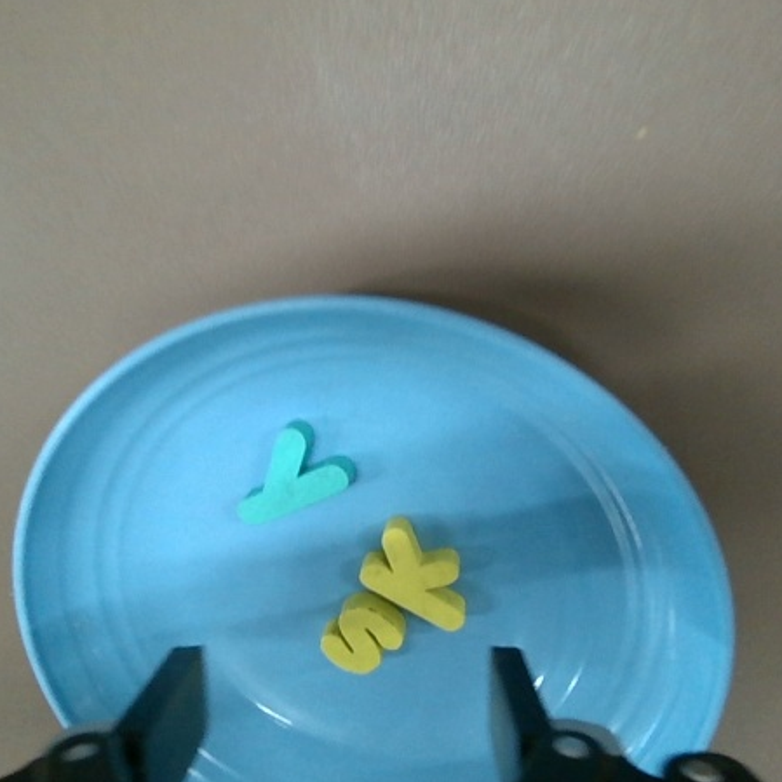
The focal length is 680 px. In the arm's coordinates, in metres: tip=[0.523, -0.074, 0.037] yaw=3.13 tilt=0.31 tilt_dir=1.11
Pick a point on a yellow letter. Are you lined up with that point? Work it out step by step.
Yellow letter: at (370, 626)
Spot straight below the gripper: (368, 593)
Offset right in the picture ≈ 0.001 m
Offset up in the picture ≈ -0.010 m
Picture right, in the arm's axes = (cos(yaw), sin(yaw)) = (cos(3.13), sin(3.13)) = (-1.000, 0.012)
Picture up, in the arm's axes = (-sin(yaw), cos(yaw)) = (-0.012, -1.000)
Move = offset right × picture right + offset up × picture up = 0.001 × (-1.000, 0.012) + (-0.010) × (-0.012, -1.000) = (-0.001, 0.010) m
Target = tip + move = (0.523, -0.074) + (-0.001, 0.010) = (0.522, -0.064) m
Length of the move = √((-0.001)² + 0.010²) = 0.010 m
Lined up (within 0.02 m)? 0.010 < 0.02, so yes
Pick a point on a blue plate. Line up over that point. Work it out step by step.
Blue plate: at (474, 434)
Spot straight below the gripper: (368, 593)
Offset right in the picture ≈ 0.029 m
Offset up in the picture ≈ 0.049 m
Picture right, in the arm's axes = (cos(yaw), sin(yaw)) = (cos(3.13), sin(3.13)) = (-1.000, 0.012)
Picture up, in the arm's axes = (-sin(yaw), cos(yaw)) = (-0.012, -1.000)
Move = offset right × picture right + offset up × picture up = 0.029 × (-1.000, 0.012) + 0.049 × (-0.012, -1.000) = (-0.030, -0.049) m
Target = tip + move = (0.523, -0.074) + (-0.030, -0.049) = (0.493, -0.123) m
Length of the move = √((-0.030)² + (-0.049)²) = 0.057 m
Lined up before the move (within 0.02 m)? 0.057 ≥ 0.02, so no
